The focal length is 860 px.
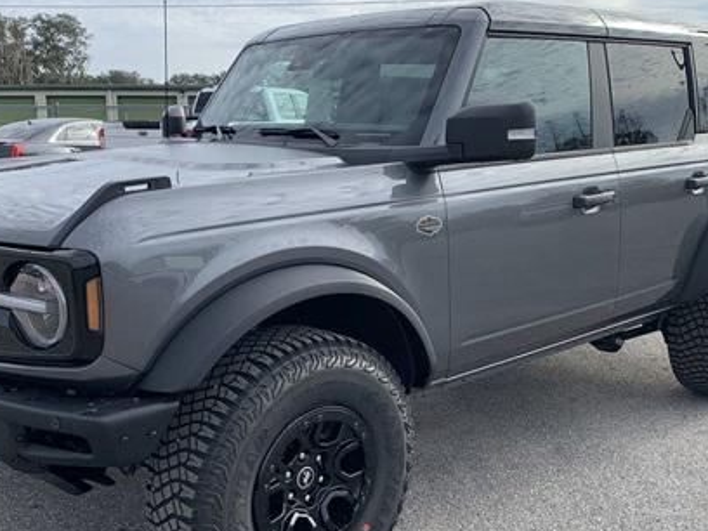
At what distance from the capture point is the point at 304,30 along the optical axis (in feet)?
13.1

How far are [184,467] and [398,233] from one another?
1054mm

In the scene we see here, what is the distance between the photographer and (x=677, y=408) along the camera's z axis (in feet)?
15.0

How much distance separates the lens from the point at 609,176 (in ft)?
12.3

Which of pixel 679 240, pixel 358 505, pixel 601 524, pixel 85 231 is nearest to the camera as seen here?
pixel 85 231

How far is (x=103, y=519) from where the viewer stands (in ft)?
10.8

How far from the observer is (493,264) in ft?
10.6

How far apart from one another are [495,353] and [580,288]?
0.55m

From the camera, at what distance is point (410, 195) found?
2956 millimetres

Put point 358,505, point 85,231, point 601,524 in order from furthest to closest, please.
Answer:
point 601,524
point 358,505
point 85,231

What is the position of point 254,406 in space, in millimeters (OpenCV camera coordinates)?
(-286, 405, 2437)

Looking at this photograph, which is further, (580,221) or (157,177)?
(580,221)

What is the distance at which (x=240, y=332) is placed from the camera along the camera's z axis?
7.88 ft

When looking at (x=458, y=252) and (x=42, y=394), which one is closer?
(x=42, y=394)

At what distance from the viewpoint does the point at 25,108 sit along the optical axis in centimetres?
3624

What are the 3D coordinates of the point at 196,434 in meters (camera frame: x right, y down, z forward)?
(-0.44, 0.48, 2.40)

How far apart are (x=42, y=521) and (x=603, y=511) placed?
220 centimetres

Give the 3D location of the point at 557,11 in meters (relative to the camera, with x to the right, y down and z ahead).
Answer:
(0.87, -1.08, 3.72)

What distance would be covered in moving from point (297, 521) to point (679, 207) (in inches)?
99.5

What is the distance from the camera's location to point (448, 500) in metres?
3.50

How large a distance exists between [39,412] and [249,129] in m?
1.77

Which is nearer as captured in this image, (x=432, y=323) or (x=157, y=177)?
(x=157, y=177)

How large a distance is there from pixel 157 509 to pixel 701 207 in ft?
10.2
